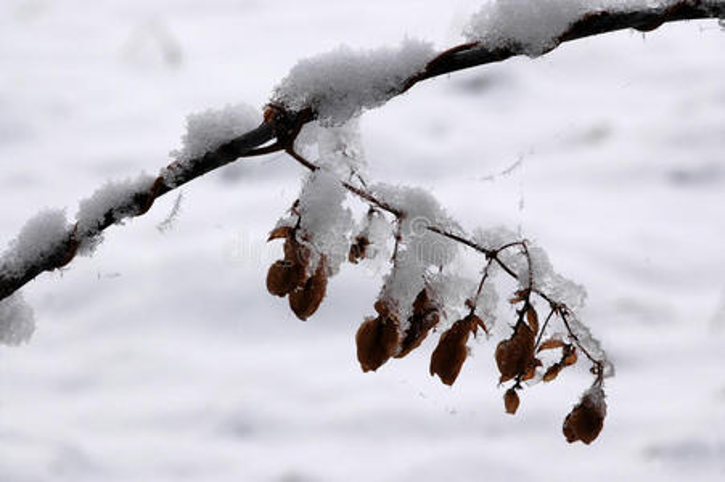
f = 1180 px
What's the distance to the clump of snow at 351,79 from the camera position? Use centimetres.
31.6cm.
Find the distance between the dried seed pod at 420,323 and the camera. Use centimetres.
34.4cm.
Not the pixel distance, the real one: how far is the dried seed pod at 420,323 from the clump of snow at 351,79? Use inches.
3.0in.
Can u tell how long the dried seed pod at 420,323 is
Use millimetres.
19mm.
